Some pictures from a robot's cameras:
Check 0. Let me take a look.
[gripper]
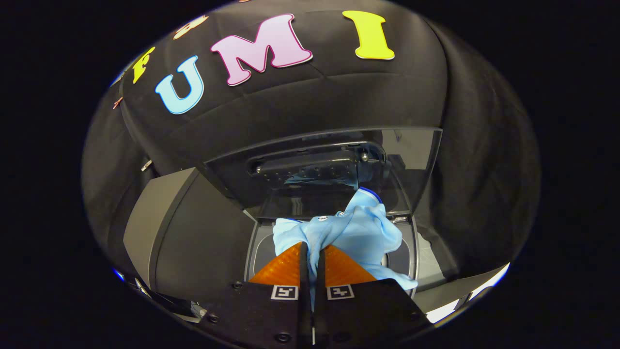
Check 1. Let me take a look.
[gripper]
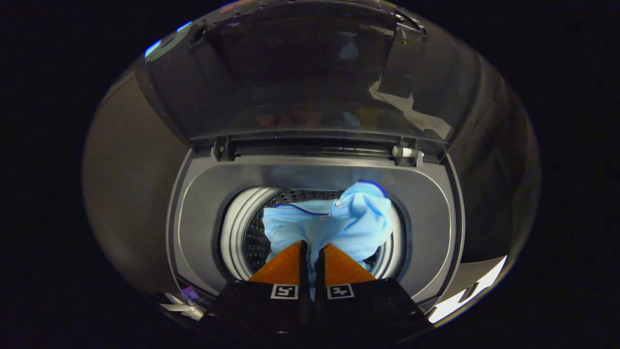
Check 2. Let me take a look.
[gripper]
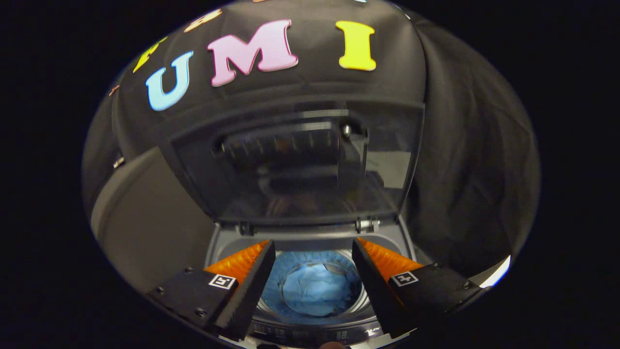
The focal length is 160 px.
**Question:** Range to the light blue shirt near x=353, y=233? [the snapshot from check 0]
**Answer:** 13.8 centimetres

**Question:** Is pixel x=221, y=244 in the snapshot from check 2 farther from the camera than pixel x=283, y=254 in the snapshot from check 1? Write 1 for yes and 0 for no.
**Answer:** 1

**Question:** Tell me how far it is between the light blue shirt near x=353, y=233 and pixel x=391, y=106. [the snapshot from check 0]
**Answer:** 70.7 centimetres

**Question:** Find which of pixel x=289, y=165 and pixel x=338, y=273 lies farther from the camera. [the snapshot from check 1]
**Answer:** pixel x=289, y=165

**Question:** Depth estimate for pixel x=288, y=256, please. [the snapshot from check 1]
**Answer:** 11.0 centimetres

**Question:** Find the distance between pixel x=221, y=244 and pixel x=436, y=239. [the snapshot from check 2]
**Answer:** 79.9 centimetres

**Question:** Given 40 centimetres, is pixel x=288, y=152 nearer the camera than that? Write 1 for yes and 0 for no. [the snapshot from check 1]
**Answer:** 1

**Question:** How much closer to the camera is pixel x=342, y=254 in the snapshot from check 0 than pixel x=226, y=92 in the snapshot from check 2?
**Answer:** 38.2 centimetres

